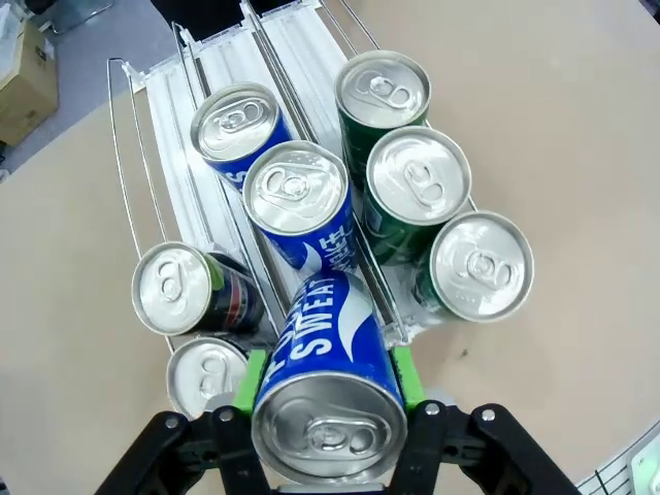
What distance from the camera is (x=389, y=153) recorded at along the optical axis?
0.581 feet

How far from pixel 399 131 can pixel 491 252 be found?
7.4 centimetres

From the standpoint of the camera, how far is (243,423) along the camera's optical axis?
9.7 cm

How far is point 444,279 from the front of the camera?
0.16 meters

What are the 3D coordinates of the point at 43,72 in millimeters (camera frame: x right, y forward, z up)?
(-1514, 1352, 930)

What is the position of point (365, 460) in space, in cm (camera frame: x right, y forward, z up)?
(1.1, 10.6, -6.8)

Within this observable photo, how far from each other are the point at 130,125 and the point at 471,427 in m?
0.42

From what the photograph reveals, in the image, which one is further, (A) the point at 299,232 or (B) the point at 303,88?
(B) the point at 303,88

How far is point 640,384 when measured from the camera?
0.27 meters

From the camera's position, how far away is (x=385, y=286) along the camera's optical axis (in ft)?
0.96

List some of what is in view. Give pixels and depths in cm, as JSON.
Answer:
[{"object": "blue can", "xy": [321, 345], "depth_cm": 11.5}]

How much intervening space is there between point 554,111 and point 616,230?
138 mm

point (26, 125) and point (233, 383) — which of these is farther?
point (26, 125)

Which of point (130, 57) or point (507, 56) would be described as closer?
point (507, 56)

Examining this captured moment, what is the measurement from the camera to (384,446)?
0.10 m

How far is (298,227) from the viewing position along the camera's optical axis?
0.16 m

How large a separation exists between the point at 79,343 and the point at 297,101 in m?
0.34

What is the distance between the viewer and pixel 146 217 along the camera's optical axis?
0.34m
